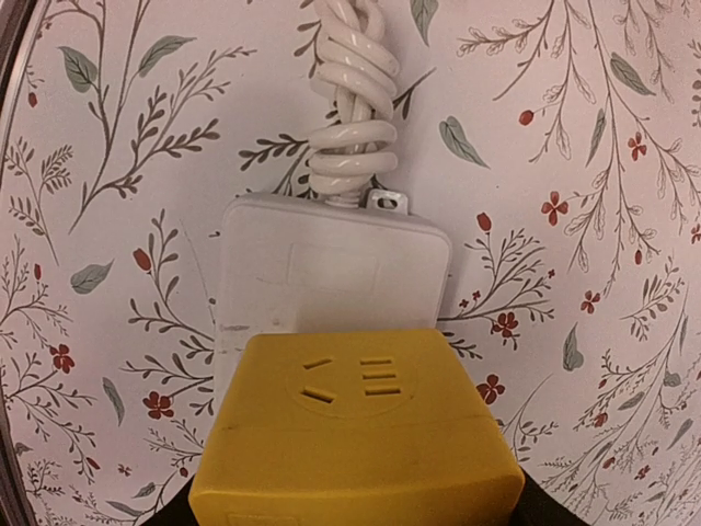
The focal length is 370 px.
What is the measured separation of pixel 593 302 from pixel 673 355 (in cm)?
9.7

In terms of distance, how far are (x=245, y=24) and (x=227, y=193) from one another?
0.07 meters

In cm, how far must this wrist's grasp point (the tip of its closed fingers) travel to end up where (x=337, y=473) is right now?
4.3

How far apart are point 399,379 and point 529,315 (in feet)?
0.36

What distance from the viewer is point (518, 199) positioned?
0.486 feet

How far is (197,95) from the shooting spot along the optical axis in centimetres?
13.2

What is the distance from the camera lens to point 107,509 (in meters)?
0.19

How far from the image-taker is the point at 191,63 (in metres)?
0.13

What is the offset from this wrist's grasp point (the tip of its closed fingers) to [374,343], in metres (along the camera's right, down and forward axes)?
(0.005, -0.031, 0.004)

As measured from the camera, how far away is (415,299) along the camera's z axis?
12.9 cm

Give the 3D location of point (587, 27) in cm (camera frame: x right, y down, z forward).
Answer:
(11.2, -11.1, 12.9)

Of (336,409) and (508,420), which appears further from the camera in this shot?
(508,420)

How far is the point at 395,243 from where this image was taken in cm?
12.3

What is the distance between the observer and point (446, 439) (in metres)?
0.06

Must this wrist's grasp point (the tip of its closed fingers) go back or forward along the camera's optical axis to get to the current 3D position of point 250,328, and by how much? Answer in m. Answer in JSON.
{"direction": "forward", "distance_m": 0.034}

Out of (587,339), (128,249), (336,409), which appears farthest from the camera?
(587,339)

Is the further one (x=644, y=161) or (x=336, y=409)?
(x=644, y=161)

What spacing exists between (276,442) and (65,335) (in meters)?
0.17

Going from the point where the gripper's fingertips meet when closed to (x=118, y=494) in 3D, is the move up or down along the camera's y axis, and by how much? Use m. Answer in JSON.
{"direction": "down", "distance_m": 0.105}

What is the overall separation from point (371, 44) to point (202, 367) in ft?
0.50

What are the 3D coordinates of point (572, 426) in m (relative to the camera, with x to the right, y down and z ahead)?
(0.132, 0.099, 0.182)

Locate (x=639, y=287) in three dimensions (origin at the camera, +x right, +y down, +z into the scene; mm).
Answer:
(156, 15, 162)

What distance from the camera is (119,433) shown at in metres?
0.17

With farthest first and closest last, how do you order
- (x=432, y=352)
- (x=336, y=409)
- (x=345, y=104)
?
(x=345, y=104) → (x=432, y=352) → (x=336, y=409)

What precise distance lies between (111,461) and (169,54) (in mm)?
229

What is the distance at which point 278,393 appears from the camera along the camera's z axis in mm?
75

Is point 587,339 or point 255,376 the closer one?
point 255,376
